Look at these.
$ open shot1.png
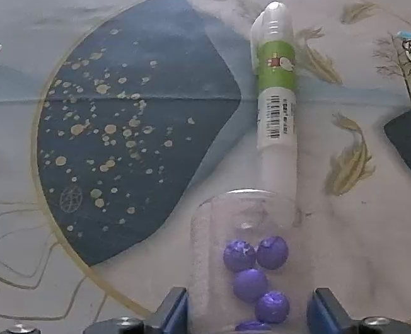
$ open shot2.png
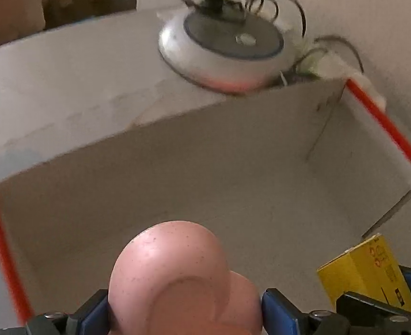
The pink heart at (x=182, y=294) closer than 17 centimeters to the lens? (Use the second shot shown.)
yes
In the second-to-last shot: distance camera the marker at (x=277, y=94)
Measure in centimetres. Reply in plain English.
The marker at (x=277, y=94) sits about 20.9 centimeters away.
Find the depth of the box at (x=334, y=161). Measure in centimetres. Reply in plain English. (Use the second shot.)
33.2 centimeters or so.
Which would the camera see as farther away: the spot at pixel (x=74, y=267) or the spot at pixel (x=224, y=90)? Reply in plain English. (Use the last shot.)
I'd go with the spot at pixel (x=224, y=90).
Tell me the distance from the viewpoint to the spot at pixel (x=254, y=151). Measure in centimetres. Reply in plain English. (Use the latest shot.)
The spot at pixel (x=254, y=151) sits about 27.6 centimeters away.
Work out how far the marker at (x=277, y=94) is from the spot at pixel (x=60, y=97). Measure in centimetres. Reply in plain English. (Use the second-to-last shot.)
I'd say 10.8 centimeters.
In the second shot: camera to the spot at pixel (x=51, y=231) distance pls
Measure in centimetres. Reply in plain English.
That's 21.4 centimeters.
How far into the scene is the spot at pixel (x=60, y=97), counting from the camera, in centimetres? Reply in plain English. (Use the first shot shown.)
Its depth is about 23.1 centimeters.
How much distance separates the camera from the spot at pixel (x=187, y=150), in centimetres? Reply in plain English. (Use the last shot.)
It's roughly 23.7 centimeters from the lens.
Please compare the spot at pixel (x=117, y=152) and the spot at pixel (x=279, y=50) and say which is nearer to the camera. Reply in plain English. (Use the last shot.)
The spot at pixel (x=117, y=152) is closer.
